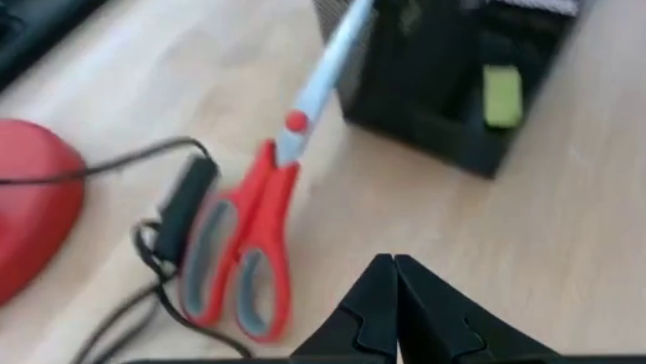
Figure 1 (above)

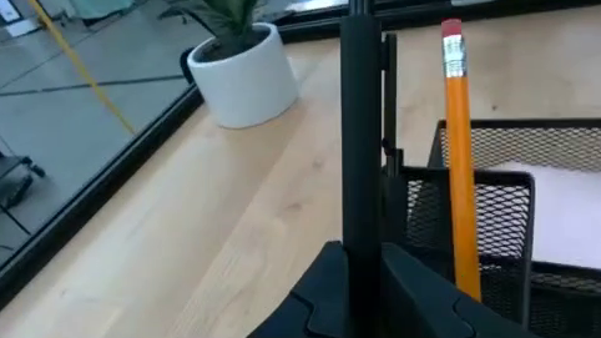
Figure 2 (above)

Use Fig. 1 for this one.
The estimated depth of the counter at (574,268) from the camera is 7.2 inches.
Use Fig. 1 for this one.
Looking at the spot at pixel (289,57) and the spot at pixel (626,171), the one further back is the spot at pixel (289,57).
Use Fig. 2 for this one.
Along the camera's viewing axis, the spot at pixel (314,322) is 2.5 inches out.
